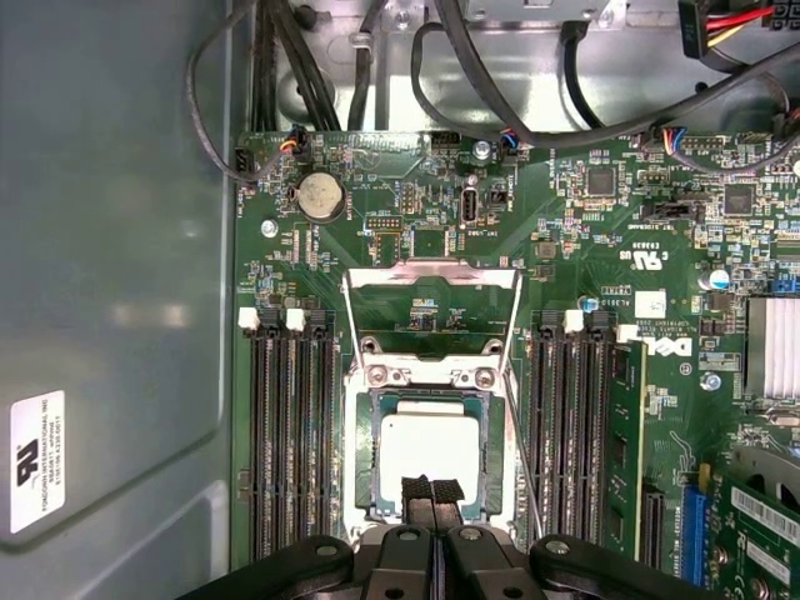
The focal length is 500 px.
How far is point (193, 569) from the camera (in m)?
0.204
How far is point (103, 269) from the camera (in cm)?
14.0
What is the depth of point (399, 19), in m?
0.230
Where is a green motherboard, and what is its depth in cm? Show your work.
Location: (618, 263)
Opposite edges: (234, 358), (754, 368)
Apparent size = sqrt((754 - 234)^2 + (368 - 358)^2) = 520 px
Actual size ≈ 22.6 cm
Depth = focal length * actual size / apparent size = 500 * 22.6 / 520 = 21.7 cm
